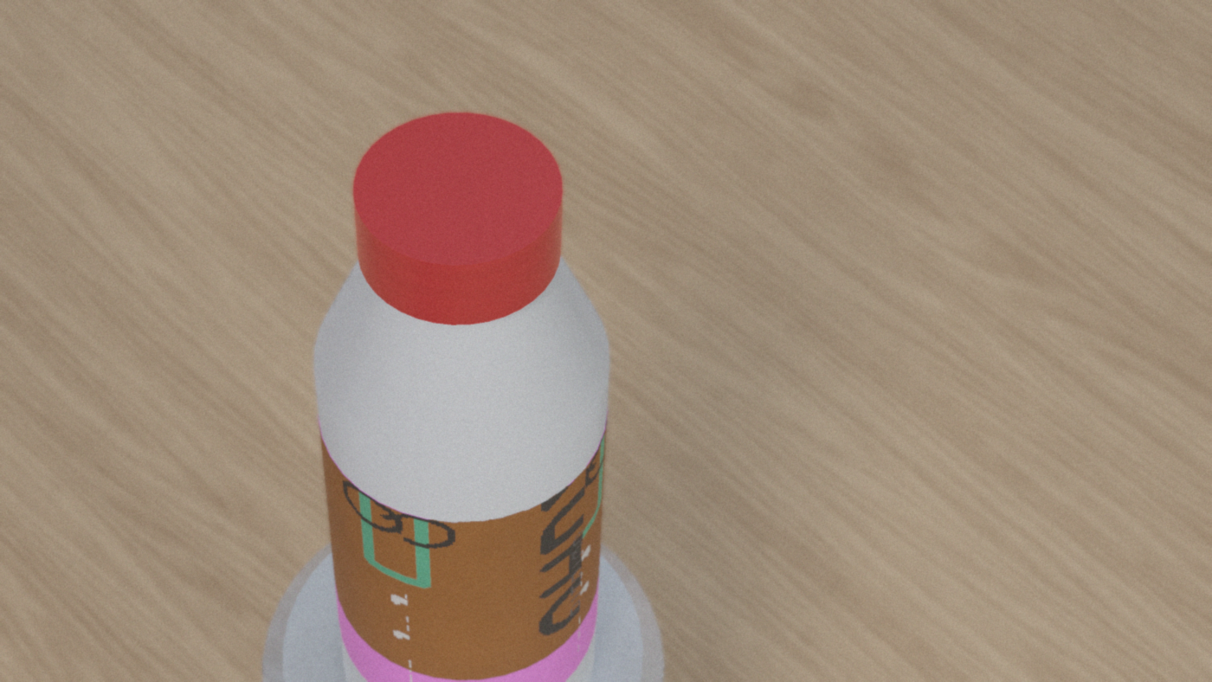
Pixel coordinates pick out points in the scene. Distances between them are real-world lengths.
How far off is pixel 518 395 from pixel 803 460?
1.308 ft

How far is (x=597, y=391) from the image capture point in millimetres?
364

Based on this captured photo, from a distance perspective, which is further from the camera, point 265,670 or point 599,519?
point 265,670

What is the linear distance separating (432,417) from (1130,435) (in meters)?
0.45

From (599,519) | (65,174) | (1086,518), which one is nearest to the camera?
(599,519)

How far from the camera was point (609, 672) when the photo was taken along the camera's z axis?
43.4 cm

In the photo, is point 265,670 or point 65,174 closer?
point 265,670

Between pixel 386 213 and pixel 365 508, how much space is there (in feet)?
0.18

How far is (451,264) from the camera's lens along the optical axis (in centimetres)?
33.1

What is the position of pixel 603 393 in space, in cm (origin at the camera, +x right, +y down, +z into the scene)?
(0.0, 0.8, 36.7)

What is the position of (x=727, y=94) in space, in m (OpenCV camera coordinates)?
(0.043, -0.087, 0.843)

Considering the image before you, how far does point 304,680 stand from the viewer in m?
0.43

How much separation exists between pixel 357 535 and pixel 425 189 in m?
0.07

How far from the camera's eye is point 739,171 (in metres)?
0.82

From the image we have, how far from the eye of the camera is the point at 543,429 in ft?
1.17

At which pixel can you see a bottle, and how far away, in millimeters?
[463,415], 350 millimeters

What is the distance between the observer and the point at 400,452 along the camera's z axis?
35.5cm

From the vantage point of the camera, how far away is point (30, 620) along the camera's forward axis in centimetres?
69.5
